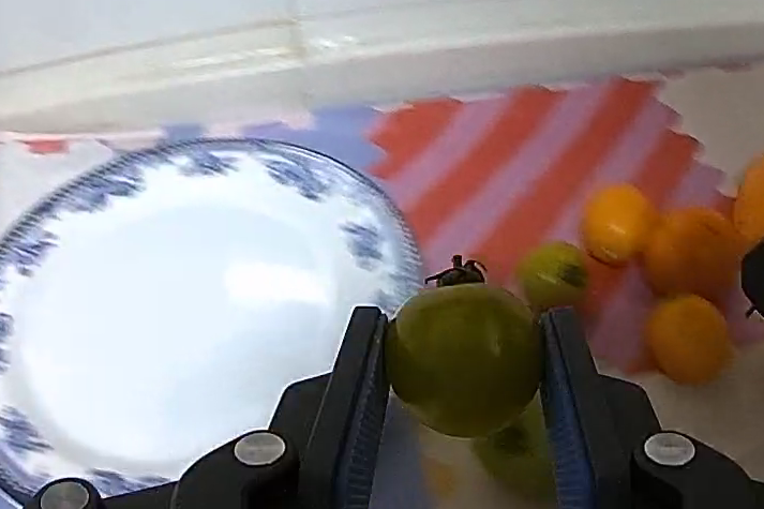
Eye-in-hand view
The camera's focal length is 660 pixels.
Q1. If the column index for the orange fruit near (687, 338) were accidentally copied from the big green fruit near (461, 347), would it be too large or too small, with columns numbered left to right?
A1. Too small

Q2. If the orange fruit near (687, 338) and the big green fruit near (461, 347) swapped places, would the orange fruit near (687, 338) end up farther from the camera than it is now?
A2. No

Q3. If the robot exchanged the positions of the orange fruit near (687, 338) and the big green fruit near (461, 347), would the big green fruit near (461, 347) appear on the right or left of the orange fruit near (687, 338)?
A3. Right

